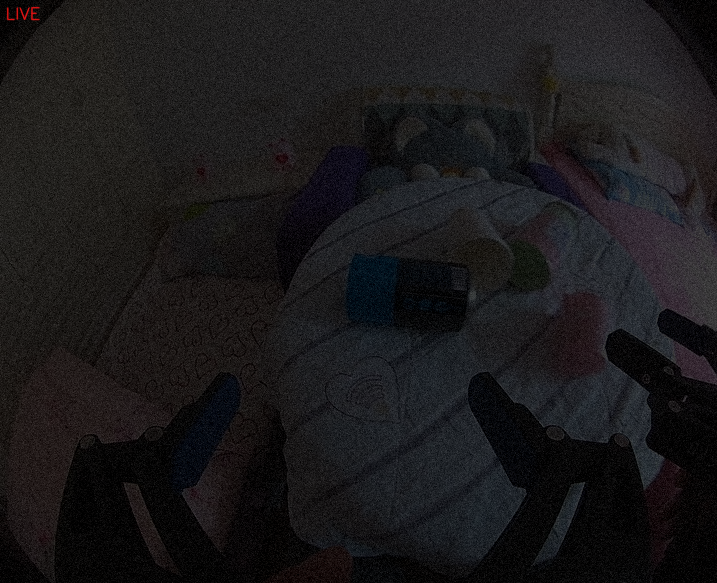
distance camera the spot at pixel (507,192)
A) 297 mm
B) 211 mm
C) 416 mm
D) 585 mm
C) 416 mm
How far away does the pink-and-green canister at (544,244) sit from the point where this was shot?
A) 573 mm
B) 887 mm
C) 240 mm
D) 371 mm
C) 240 mm
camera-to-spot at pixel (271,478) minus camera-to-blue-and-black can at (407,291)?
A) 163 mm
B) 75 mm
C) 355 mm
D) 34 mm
C) 355 mm
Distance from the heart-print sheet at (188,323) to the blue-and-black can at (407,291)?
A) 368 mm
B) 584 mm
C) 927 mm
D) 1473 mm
C) 927 mm
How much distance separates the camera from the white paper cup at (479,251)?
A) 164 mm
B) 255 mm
B) 255 mm
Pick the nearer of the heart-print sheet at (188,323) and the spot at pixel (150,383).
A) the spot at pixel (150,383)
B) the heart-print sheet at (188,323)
A) the spot at pixel (150,383)
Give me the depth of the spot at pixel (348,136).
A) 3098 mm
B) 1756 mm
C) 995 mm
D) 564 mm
C) 995 mm
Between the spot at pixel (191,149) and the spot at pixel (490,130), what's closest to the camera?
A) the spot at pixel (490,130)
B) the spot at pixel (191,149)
A) the spot at pixel (490,130)
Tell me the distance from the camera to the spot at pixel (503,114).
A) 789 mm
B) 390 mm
A) 789 mm
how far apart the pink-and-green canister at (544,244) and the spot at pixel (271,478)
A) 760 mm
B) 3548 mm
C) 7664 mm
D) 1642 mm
A) 760 mm
